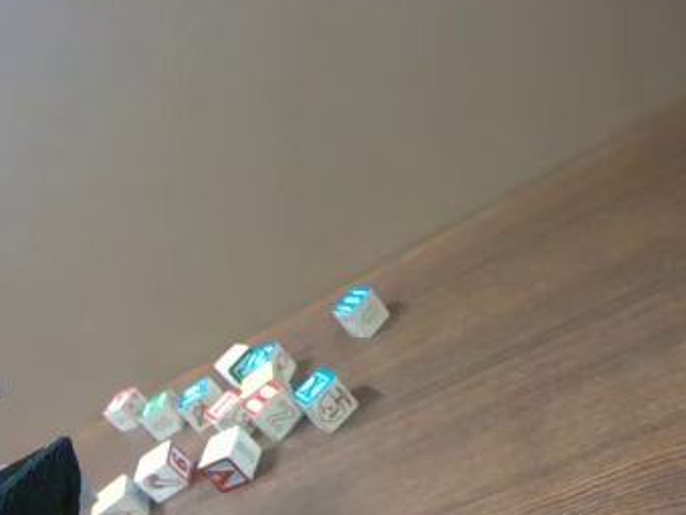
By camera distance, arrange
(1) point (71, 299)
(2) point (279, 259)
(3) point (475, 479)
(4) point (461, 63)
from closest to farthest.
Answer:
(3) point (475, 479), (4) point (461, 63), (2) point (279, 259), (1) point (71, 299)

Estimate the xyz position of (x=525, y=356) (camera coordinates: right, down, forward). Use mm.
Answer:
(116, 62, 406)

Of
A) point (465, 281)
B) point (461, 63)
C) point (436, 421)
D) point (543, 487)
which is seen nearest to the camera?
point (543, 487)

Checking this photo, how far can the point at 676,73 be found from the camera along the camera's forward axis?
1.797ft

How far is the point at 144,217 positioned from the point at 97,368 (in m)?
0.20

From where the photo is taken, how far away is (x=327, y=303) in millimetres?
657

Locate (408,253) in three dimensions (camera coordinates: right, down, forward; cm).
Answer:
(6.5, -0.4, 63.7)

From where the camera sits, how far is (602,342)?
14.68 inches

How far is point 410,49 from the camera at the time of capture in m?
0.56

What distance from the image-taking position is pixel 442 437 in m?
0.39

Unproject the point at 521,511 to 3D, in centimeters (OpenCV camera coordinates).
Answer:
(8.7, 12.4, 31.5)

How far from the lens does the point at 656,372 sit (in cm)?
32.9

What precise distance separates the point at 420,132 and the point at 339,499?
0.33 m

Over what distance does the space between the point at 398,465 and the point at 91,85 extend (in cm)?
43.4

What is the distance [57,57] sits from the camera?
595 mm

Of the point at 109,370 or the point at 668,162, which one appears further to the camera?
the point at 109,370

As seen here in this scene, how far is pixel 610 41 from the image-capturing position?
541mm

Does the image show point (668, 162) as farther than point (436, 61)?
No

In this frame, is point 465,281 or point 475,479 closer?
point 475,479

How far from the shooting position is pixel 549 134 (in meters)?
0.58

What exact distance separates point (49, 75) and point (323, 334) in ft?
1.11

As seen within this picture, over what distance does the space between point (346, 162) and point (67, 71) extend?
0.26 metres

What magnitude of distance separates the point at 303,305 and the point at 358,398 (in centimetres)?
21.9
